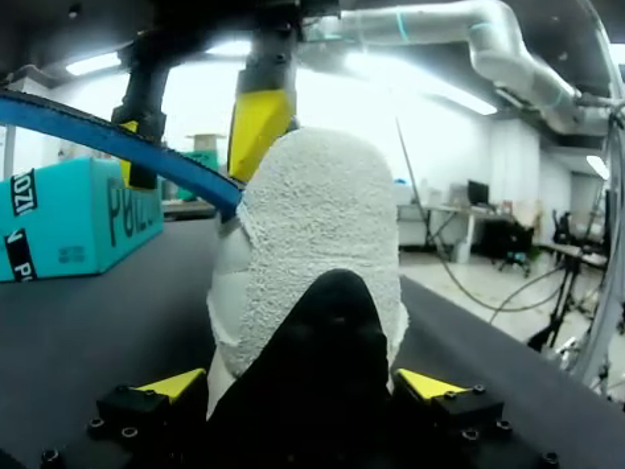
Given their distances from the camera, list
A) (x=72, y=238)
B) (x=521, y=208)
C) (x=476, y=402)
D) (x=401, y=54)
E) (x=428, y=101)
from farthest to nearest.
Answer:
(x=428, y=101), (x=521, y=208), (x=401, y=54), (x=72, y=238), (x=476, y=402)

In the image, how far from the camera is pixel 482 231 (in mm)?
3711

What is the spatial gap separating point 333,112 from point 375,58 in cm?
88.6

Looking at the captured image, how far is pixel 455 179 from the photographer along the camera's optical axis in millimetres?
3847

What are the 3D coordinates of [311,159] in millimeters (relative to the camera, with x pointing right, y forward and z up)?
(0, 84, 23)

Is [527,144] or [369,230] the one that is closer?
[369,230]

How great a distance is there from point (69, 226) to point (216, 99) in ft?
10.140

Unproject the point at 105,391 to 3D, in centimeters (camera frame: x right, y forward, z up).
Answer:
(-11.4, 10.3, -8.2)

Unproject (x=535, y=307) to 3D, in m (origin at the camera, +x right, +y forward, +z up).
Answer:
(2.191, 2.009, -0.614)

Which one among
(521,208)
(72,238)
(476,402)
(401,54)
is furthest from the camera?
(521,208)

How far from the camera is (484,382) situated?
127mm

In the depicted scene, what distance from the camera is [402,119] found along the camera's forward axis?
11.523ft

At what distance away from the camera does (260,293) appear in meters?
0.080

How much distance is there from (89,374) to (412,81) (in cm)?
411.2

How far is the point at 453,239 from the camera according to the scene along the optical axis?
3750 mm

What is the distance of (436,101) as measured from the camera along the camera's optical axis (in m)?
3.644

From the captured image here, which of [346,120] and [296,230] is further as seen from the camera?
[346,120]

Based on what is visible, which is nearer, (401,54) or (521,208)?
(401,54)

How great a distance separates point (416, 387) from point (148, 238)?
57.9 centimetres

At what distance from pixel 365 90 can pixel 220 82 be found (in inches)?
71.07

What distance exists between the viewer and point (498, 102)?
3.381 meters

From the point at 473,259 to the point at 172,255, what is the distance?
4.125 meters

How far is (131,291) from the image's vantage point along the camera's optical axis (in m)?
0.250
